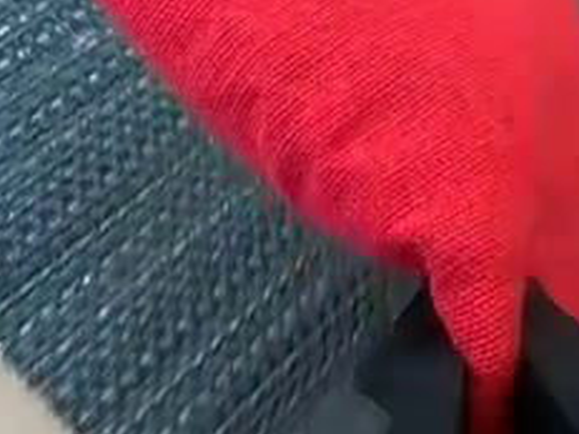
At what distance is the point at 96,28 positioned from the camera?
19.3cm

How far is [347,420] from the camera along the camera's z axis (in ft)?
0.224

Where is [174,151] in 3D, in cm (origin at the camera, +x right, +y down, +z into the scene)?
(-2.5, -1.5, 18.9)

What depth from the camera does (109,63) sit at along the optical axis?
0.192m

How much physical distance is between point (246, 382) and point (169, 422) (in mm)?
18

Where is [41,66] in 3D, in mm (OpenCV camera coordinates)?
(-54, -34, 188)

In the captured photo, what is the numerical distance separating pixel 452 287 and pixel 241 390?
0.099 metres

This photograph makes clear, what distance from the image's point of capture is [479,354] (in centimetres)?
8.2

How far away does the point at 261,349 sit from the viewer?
0.181 metres

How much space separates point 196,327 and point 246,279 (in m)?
0.015

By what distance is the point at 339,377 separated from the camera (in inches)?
7.20

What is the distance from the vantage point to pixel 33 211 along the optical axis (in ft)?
0.587

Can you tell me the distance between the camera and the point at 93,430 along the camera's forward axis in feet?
0.558

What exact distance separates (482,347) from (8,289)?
119 mm

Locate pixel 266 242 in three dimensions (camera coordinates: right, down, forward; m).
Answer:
(-0.004, 0.006, 0.188)

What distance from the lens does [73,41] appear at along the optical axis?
0.627ft
